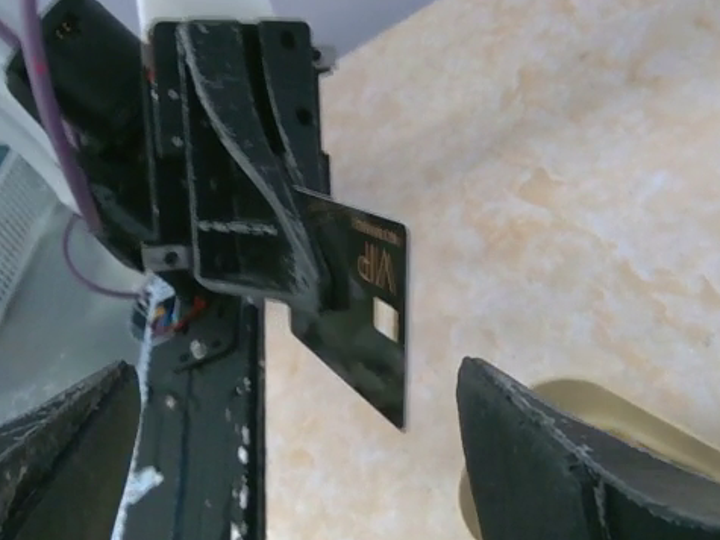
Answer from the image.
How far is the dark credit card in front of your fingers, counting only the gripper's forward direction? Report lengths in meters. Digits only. 0.031
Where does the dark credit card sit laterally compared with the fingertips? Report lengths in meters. 0.015 right
